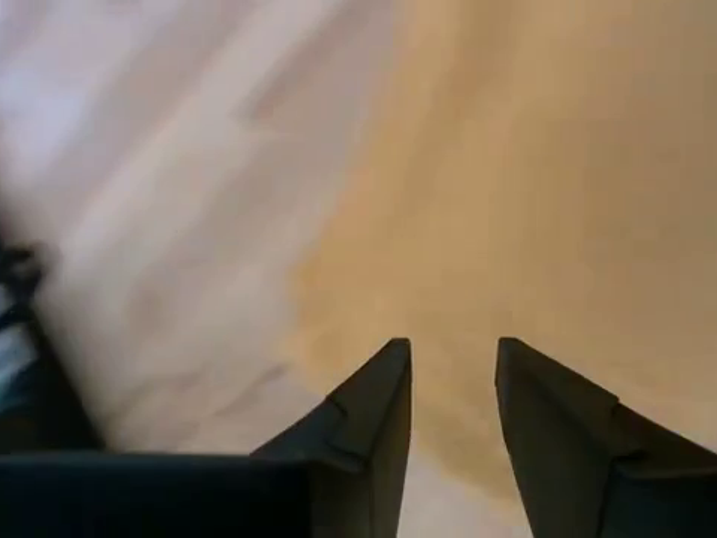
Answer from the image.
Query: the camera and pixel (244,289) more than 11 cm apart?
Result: yes
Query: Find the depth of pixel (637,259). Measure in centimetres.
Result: 15.8 cm
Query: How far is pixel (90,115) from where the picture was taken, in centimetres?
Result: 26.7 cm
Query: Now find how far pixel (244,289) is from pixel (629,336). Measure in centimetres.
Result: 16.0 cm
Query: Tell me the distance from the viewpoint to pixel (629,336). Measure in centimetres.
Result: 15.9 cm
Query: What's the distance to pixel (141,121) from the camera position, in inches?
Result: 9.9 in
